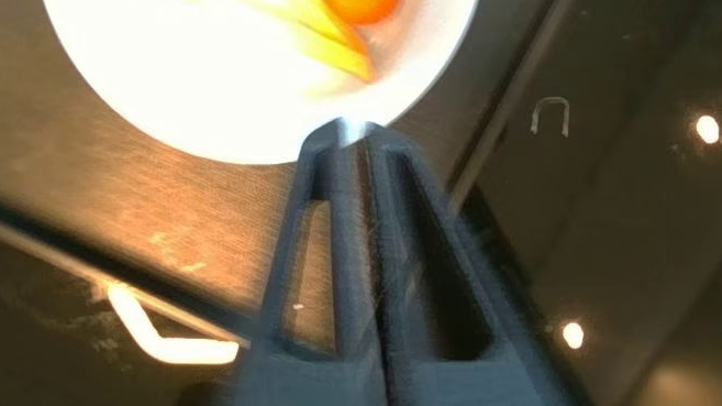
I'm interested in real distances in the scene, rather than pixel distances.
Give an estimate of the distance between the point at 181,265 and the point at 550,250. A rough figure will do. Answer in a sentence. The distance separating the point at 181,265 and the point at 550,250 is roughly 5 inches.
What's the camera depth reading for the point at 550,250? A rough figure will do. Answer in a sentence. Judging by eye, the point at 550,250 is 10 inches from the camera.
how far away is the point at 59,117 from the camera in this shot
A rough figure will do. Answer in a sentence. From where the picture was taken, the point at 59,117 is about 9 inches away.
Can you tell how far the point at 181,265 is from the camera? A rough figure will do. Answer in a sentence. The camera sees the point at 181,265 at a depth of 10 inches.
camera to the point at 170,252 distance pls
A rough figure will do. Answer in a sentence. The distance from the camera to the point at 170,252 is 10 inches.
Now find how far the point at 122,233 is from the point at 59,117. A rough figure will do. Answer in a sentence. The distance of the point at 59,117 from the point at 122,233 is about 2 inches.
